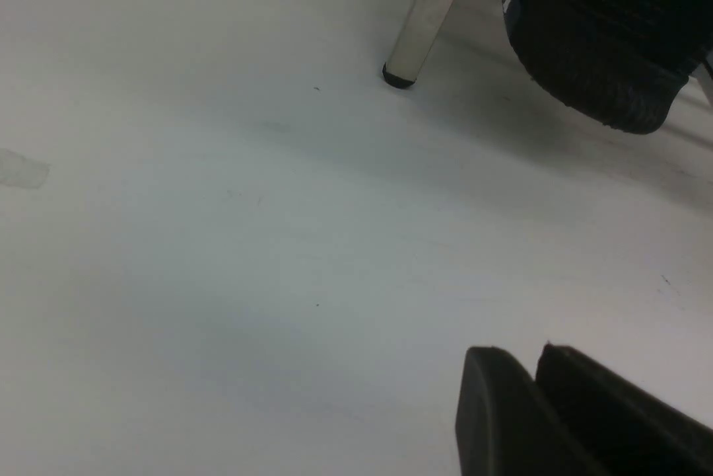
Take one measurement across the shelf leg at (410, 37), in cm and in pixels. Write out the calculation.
Physical span: about 2.2 cm
Opposite edges: (399, 32), (431, 47)
Apparent span = sqrt((431 - 399)^2 + (47 - 32)^2) = 35 px
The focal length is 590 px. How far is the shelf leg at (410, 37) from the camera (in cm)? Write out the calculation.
Distance from the camera = focal length * physical span / apparent span = 590 * 2.2 / 35 = 37.1 cm
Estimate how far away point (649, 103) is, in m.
0.281
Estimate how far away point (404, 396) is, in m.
0.240
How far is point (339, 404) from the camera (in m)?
0.229
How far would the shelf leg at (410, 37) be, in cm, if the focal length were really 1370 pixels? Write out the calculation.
Distance from the camera = focal length * physical span / apparent span = 1370 * 2.2 / 35 = 86.1 cm
